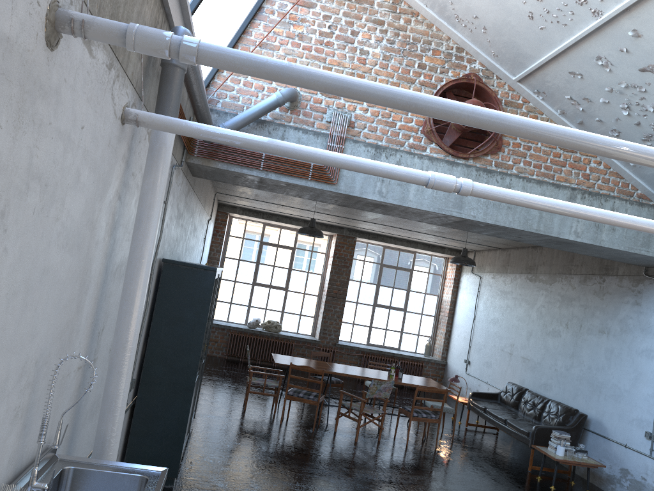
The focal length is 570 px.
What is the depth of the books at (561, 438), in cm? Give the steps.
Edge pixels: (550, 437), (570, 439)
True span ≈ 30.6 cm
Span in the image = sqrt((570 - 550)^2 + (439 - 437)^2) = 20 px
Depth = focal length * true span / span in the image = 570 * 30.6 / 20 = 872.1 cm
